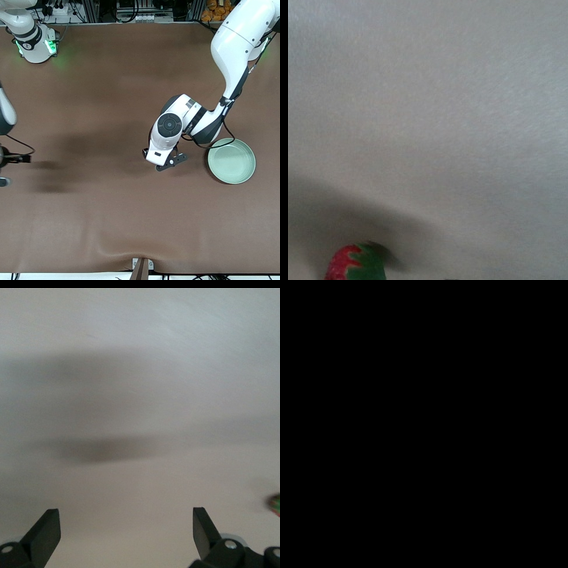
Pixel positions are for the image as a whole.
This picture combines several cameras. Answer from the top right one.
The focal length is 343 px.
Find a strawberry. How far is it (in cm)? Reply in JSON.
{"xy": [356, 275], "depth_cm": 16.4}
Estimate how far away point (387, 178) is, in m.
0.17
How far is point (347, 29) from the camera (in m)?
0.16
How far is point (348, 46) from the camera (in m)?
0.16
